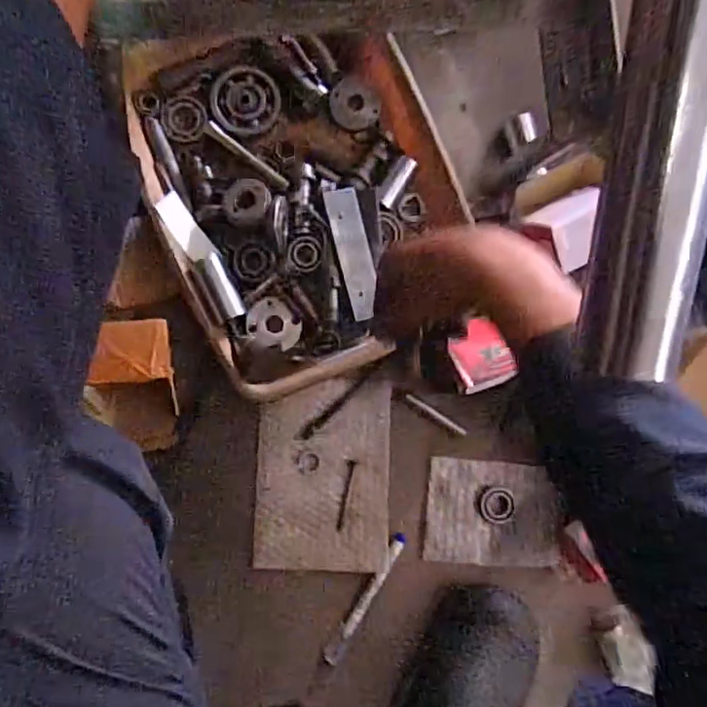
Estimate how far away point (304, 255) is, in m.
0.562
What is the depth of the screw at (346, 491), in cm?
57.6
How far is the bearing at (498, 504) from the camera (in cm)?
59.0
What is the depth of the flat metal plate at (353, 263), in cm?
55.4
